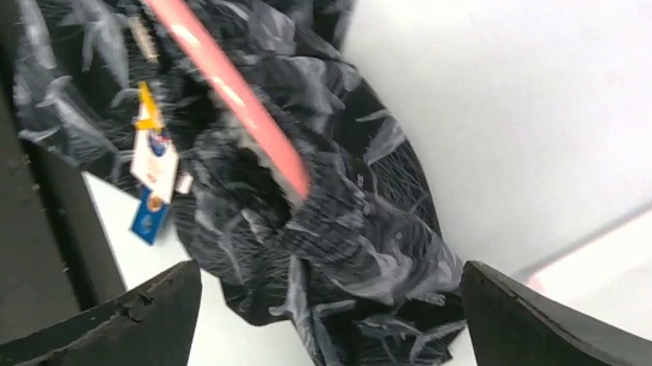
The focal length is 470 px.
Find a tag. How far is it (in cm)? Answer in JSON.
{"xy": [152, 211], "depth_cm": 38.9}
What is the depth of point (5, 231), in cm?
40.8
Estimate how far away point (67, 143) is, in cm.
38.4
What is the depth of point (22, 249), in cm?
40.6
